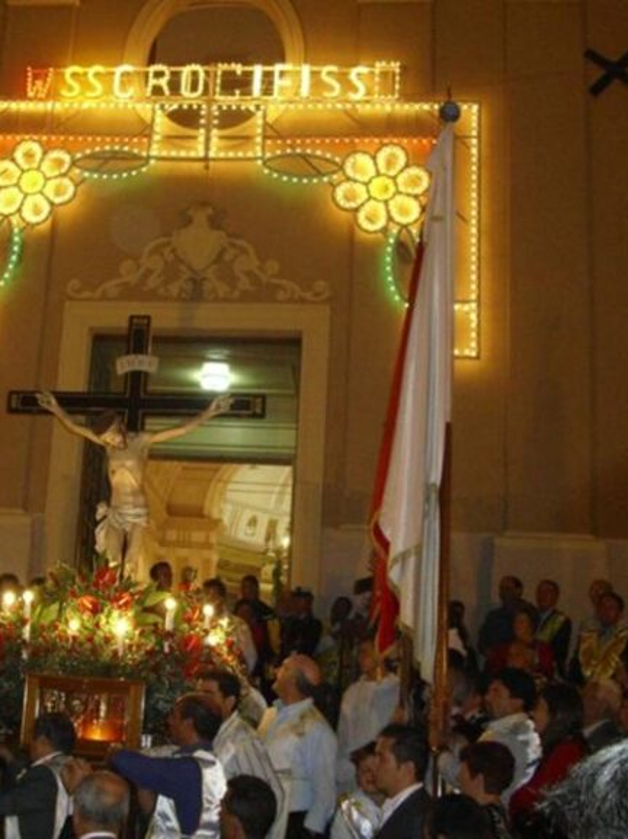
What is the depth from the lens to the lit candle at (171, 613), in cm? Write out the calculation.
Edges: (172, 596), (166, 630)
Actual size across the view: about 23.5 cm
Size in pixels = sqrt((172 - 166)^2 + (630 - 596)^2) = 35 px
Focal length: about 1350 px
Distance from the camera = focal length * actual size / size in pixels = 1350 * 23.5 / 35 = 906.4 cm
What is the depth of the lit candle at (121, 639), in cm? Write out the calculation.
Edges: (125, 615), (117, 656)
Actual size across the view: about 27.2 cm
Size in pixels = sqrt((125 - 117)^2 + (656 - 615)^2) = 42 px
Distance from the camera = focal length * actual size / size in pixels = 1350 * 27.2 / 42 = 874.3 cm
